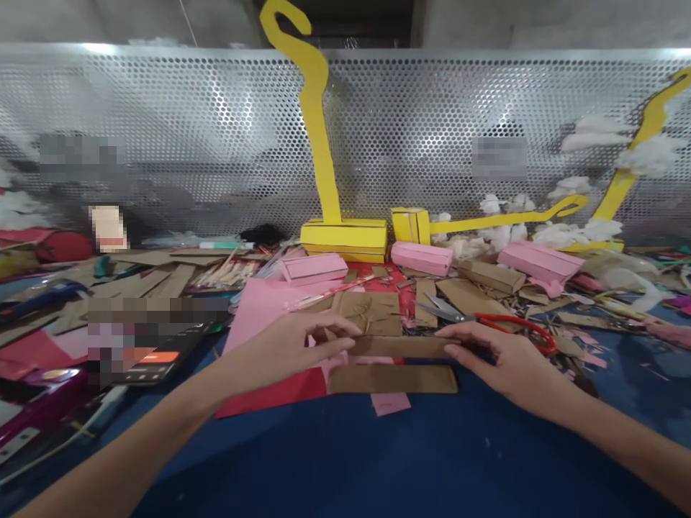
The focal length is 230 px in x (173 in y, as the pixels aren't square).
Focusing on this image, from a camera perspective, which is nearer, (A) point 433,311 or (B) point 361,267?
(A) point 433,311

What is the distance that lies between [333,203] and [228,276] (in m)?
0.283

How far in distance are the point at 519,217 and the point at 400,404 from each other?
1.702 feet

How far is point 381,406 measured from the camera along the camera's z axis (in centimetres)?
24.2

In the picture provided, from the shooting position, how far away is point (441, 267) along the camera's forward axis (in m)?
0.425

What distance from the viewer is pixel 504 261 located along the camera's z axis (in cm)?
44.5

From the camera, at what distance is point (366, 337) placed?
11.66 inches

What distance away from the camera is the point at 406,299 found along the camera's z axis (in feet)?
1.315

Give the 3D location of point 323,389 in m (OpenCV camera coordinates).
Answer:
(-0.024, 0.200, 0.271)

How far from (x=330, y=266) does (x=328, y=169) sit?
24.7cm

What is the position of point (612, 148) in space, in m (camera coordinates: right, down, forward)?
(0.531, -0.295, 0.373)

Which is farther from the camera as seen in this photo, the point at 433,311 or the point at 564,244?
the point at 564,244

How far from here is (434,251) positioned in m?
0.417

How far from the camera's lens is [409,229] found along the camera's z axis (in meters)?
0.476

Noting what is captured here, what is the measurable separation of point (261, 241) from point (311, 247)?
0.165 meters

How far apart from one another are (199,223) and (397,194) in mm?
662

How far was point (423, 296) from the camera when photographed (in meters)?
0.395

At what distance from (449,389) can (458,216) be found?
0.461 meters

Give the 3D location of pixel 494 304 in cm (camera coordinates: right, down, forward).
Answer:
(25.6, 10.4, 35.6)

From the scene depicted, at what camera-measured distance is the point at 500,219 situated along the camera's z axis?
46.5 centimetres

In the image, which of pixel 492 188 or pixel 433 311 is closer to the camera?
pixel 433 311

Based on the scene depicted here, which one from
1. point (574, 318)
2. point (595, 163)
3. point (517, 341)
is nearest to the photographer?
point (517, 341)

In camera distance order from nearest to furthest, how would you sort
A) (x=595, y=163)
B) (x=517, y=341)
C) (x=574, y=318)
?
(x=517, y=341) → (x=574, y=318) → (x=595, y=163)
